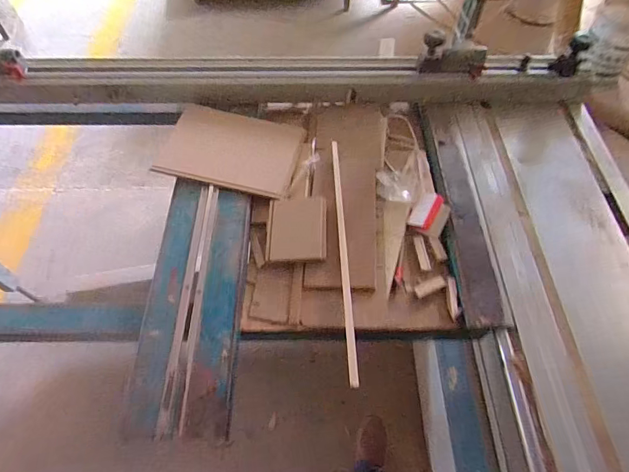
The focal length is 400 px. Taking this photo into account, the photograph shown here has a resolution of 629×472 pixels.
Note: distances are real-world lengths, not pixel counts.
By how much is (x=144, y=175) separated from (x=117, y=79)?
1142mm

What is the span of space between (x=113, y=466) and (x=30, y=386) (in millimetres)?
407

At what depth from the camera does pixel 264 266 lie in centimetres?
70.8

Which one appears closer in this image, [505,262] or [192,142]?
[505,262]

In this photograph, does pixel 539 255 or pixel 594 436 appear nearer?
pixel 594 436

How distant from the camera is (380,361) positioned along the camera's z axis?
137.7cm

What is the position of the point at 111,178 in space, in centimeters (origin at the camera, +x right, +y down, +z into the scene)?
(-96.6, -27.2, 189.8)

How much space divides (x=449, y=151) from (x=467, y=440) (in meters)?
0.589

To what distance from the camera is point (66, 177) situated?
5.959 ft

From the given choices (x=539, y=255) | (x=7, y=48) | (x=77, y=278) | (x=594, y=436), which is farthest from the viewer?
(x=77, y=278)

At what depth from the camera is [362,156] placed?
2.605ft

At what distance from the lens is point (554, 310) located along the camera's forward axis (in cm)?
63.1

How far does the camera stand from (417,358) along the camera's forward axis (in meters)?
1.386

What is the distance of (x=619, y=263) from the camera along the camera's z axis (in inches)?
26.98

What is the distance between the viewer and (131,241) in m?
1.622

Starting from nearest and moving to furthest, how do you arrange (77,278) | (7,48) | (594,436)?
(594,436) → (7,48) → (77,278)

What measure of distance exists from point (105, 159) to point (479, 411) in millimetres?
1922

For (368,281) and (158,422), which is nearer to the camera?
(158,422)

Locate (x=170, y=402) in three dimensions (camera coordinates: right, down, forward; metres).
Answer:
(-0.207, 0.240, 0.573)

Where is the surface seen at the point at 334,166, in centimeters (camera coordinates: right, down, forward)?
(4.0, -13.7, 78.7)

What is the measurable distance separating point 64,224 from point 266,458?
1.205 m

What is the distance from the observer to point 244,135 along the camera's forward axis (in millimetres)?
873

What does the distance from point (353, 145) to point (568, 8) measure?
1.840 m
